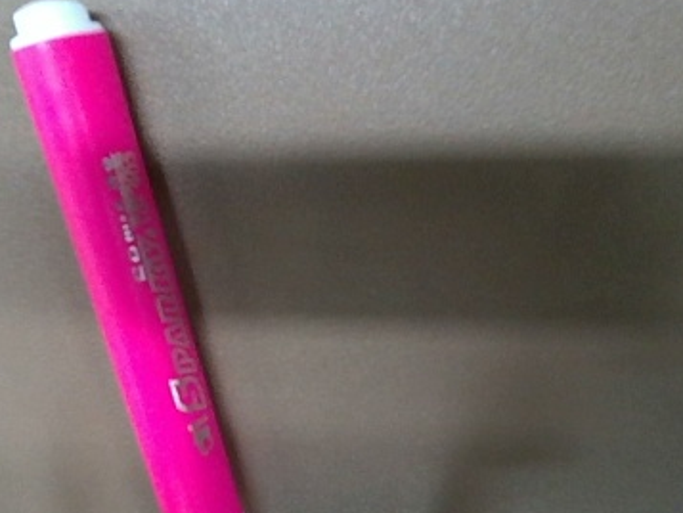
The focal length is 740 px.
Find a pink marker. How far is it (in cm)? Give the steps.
Pixel: (144, 334)
Endpoints: (109, 356), (193, 330)
Span in the image = √((193 - 109)² + (356 - 330)²) = 88 px
Real span ≈ 1.6 cm
Depth = focal length · real span / span in the image = 740 · 1.6 / 88 = 13.5 cm
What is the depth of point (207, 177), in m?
0.130
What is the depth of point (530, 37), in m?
0.115
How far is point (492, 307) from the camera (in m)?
0.131
